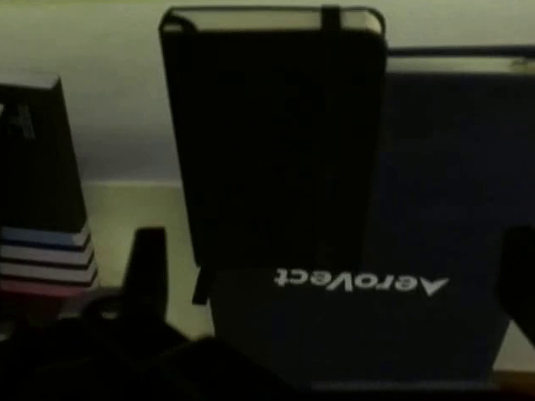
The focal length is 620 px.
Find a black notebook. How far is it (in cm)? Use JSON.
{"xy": [275, 69], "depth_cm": 18.6}
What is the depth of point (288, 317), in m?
0.299
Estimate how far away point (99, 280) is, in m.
0.319
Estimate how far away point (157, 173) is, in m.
0.276
